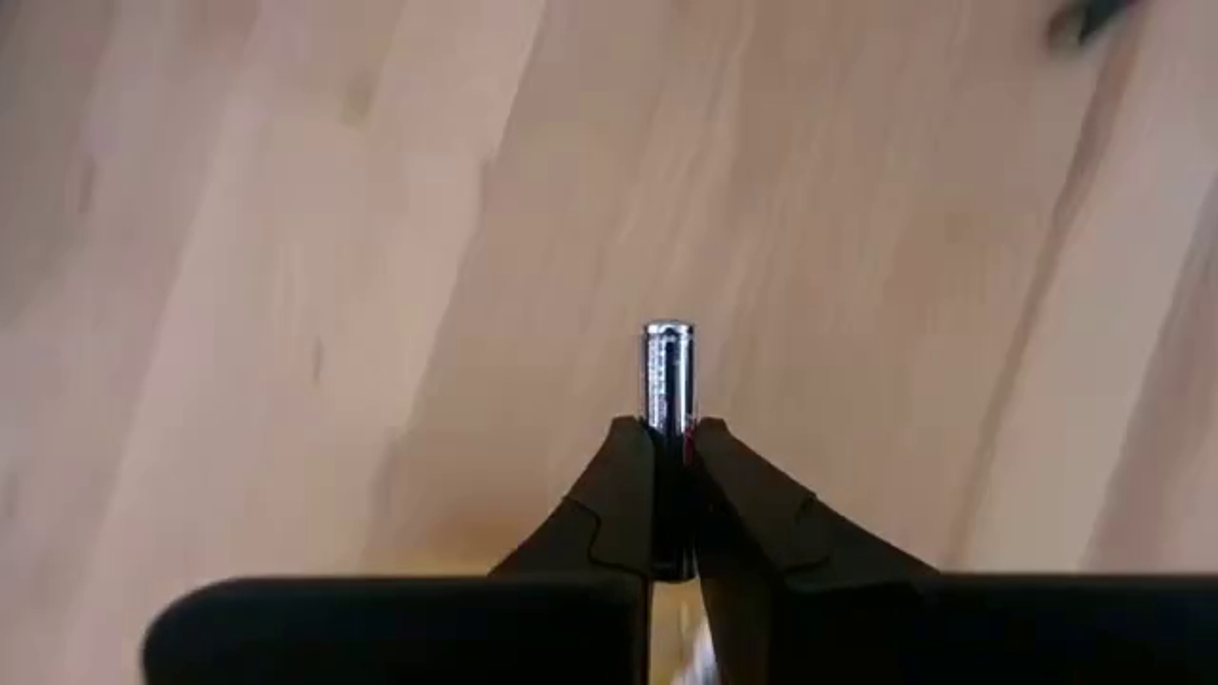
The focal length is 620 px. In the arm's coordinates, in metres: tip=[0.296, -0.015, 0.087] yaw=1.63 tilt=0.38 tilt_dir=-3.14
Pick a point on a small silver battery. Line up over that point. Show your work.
Small silver battery: at (665, 381)
Going straight down, the gripper lands at: (639, 415)
Error right in the picture ≈ -0.002 m
Error up in the picture ≈ 0.013 m
Picture right, in the arm's axes = (cos(yaw), sin(yaw)) = (cos(1.63), sin(1.63)) = (-0.059, 0.998)
Picture up, in the arm's axes = (-sin(yaw), cos(yaw)) = (-0.998, -0.059)
Move = error right * picture right + error up * picture up = -0.002 * (-0.059, 0.998) + 0.013 * (-0.998, -0.059) = (-0.013, -0.003) m
New position = tip + move = (0.296, -0.015) + (-0.013, -0.003) = (0.283, -0.018) m
Distance to move = sqrt((-0.013)^2 + (-0.003)^2) = 0.013 m
Already lined up (within 0.02 m)? 0.013 < 0.02, so yes
